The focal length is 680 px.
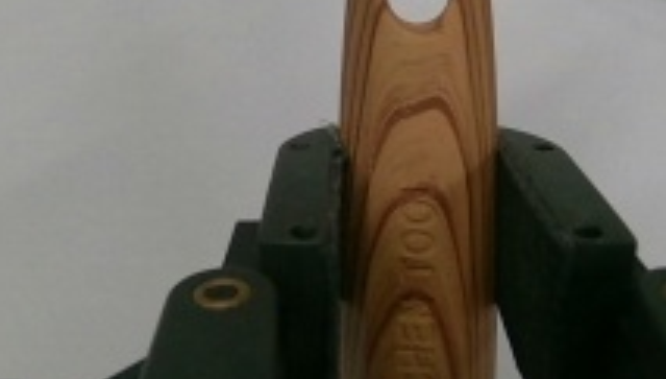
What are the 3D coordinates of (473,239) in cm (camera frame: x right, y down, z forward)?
(1.9, 0.7, 9.4)

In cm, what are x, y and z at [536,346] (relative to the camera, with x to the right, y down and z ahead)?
(2.5, 1.9, 8.3)

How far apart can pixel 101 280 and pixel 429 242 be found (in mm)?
110

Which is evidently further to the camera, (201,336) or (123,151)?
(123,151)

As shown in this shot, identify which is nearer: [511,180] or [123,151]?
[511,180]

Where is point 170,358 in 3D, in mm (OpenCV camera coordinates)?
(-15, 15, 63)

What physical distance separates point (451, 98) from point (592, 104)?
10.8cm

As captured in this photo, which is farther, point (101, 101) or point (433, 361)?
point (101, 101)

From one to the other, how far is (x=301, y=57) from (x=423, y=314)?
114mm

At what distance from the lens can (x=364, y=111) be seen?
0.094 metres

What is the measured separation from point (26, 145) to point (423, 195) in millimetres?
133

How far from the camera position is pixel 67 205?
0.589 feet

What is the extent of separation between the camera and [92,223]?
178 mm

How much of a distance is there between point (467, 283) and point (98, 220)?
11.7 cm

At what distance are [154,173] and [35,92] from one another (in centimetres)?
4.2

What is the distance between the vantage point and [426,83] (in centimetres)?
9.3

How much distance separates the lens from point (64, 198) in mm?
180

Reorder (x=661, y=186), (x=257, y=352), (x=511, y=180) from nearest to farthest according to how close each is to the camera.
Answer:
1. (x=257, y=352)
2. (x=511, y=180)
3. (x=661, y=186)

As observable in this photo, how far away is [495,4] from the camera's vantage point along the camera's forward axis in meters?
0.194

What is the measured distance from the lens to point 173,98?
187 millimetres

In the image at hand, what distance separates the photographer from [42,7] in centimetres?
19.6

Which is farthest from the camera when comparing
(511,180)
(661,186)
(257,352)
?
(661,186)

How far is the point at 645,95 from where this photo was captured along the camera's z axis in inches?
7.29
